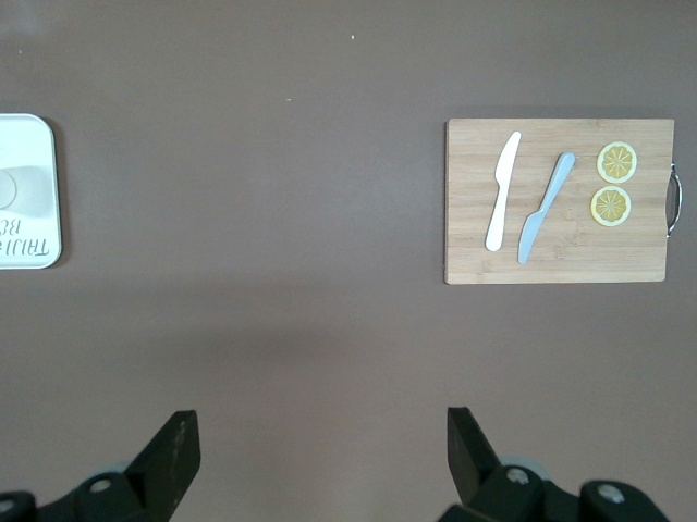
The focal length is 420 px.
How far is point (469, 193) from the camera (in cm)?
60.8
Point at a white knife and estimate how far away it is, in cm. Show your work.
Pixel: (504, 168)
Opposite edges: (490, 250), (511, 135)
Size in pixels = sqrt((511 - 490)**2 + (250 - 135)**2) = 117 px
Actual size ~ 16.8 cm
Depth = focal length * actual size / size in pixels = 420 * 16.8 / 117 = 60.3 cm
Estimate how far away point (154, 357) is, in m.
0.633
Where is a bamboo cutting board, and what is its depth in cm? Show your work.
Pixel: (574, 249)
Opposite edges: (447, 201), (664, 201)
Size in pixels = 664 - 447 = 217 px
Actual size ~ 32.3 cm
Depth = focal length * actual size / size in pixels = 420 * 32.3 / 217 = 62.5 cm
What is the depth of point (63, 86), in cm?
59.6
